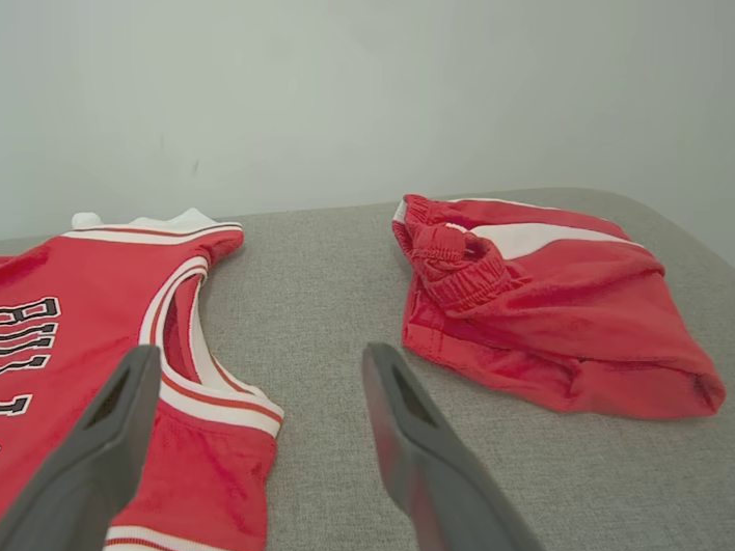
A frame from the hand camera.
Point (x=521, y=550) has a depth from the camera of 7 cm.
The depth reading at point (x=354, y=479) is 22 cm.
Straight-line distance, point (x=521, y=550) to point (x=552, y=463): 19 cm.
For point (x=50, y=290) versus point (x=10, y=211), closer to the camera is point (x=50, y=290).
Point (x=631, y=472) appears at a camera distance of 24 cm.
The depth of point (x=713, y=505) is 23 cm.
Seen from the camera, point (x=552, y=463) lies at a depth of 24 cm.
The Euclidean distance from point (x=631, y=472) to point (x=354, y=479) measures 12 cm.
